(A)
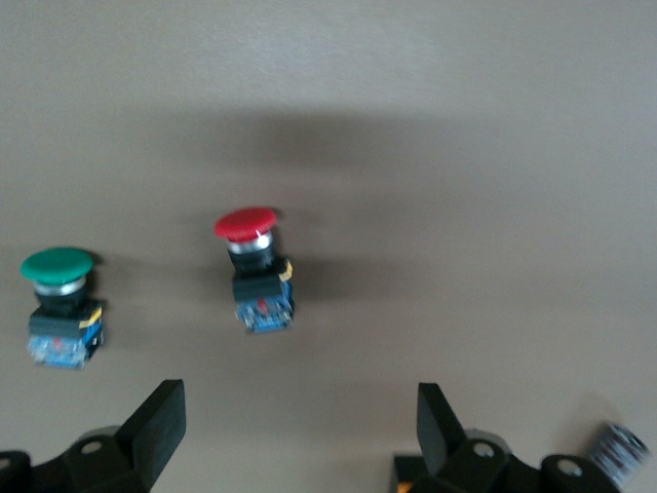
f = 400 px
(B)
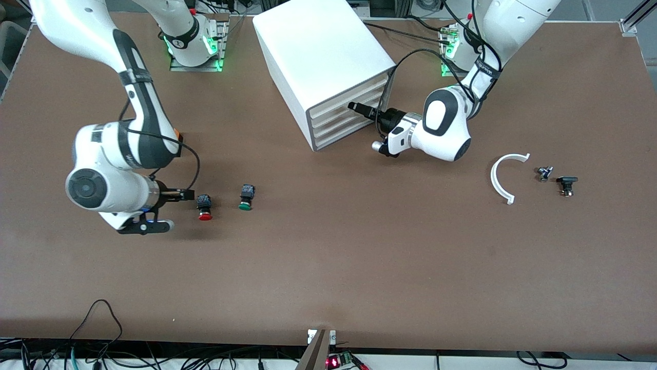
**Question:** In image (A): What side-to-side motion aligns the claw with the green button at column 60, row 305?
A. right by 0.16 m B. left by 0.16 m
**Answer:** B

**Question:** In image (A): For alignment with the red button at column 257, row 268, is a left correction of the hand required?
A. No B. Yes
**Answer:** B

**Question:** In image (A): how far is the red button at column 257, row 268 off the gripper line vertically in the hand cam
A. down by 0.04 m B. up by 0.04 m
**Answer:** B

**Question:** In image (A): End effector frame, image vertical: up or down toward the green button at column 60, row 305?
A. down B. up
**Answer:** B

